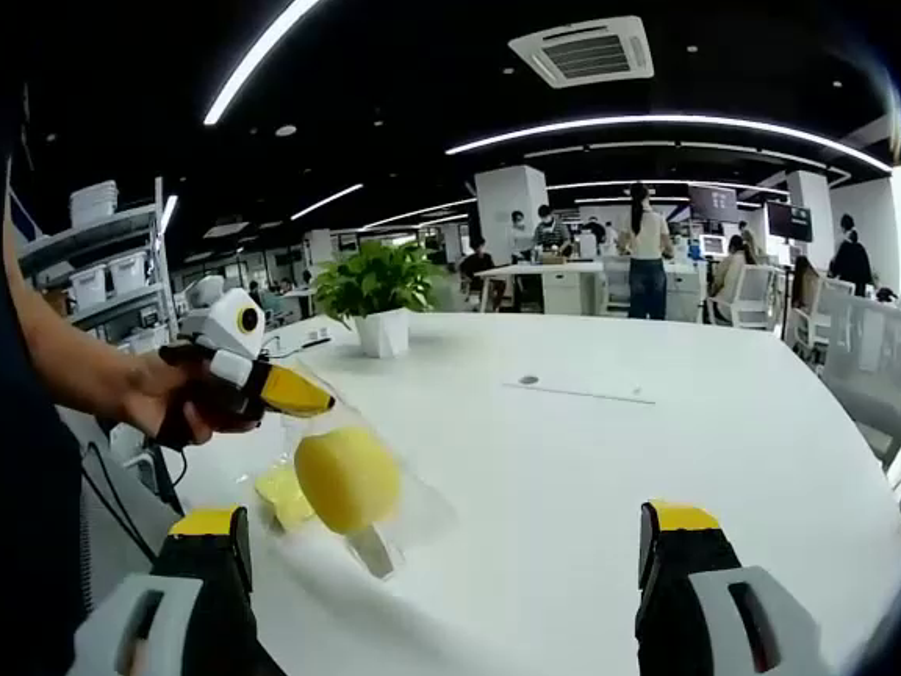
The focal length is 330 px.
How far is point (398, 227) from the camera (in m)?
5.701
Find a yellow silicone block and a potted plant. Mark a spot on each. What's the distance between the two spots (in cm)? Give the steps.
Yellow silicone block: at (346, 471), depth ≈ 18.8 cm
Potted plant: at (371, 288), depth ≈ 77.3 cm
Gap across the image ≈ 27.7 cm
Depth gap = 77.3 − 18.8 = 58.5 cm
Distance = √(gap across the image² + depth gap²) = √(27.7² + 58.5²) = 64.7 cm
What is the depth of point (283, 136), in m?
2.704
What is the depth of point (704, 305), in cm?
222.4
